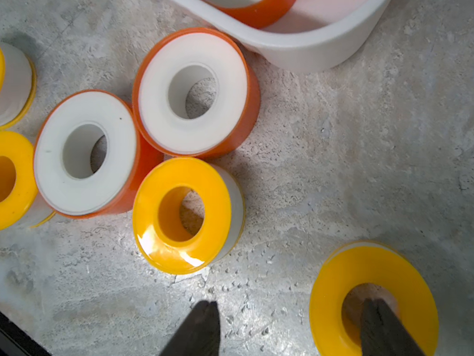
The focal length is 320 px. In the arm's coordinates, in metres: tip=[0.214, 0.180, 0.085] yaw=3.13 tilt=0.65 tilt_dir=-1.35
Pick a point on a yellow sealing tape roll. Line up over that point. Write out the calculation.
Yellow sealing tape roll: pixel (363, 262)
Where the gripper would land: (310, 261)
Error right in the image: about 0.028 m
Error up in the image: about 0.005 m
Image right, in the arm's axes = (cos(yaw), sin(yaw)) = (cos(3.13), sin(3.13)) = (-1.000, 0.012)
Image up, in the arm's axes = (-sin(yaw), cos(yaw)) = (-0.012, -1.000)
Move = error right * image right + error up * image up = 0.028 * (-1.000, 0.012) + 0.005 * (-0.012, -1.000) = (-0.028, -0.005) m
Goal = tip + move = (0.214, 0.180) + (-0.028, -0.005) = (0.186, 0.175) m
Distance to move = sqrt((-0.028)^2 + (-0.005)^2) = 0.028 m
Lined up before the move (within 0.02 m)? 0.028 >= 0.02, so no
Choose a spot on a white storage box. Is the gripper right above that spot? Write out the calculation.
White storage box: pixel (320, 34)
Where the gripper would land: (310, 261)
Error right in the image: about 0.011 m
Error up in the image: about 0.093 m
Image right, in the arm's axes = (cos(yaw), sin(yaw)) = (cos(3.13), sin(3.13)) = (-1.000, 0.012)
Image up, in the arm's axes = (-sin(yaw), cos(yaw)) = (-0.012, -1.000)
Move = error right * image right + error up * image up = 0.011 * (-1.000, 0.012) + 0.093 * (-0.012, -1.000) = (-0.012, -0.093) m
Goal = tip + move = (0.214, 0.180) + (-0.012, -0.093) = (0.202, 0.087) m
Distance to move = sqrt((-0.012)^2 + (-0.093)^2) = 0.094 m
Lined up (within 0.02 m)? 0.094 >= 0.02, so no
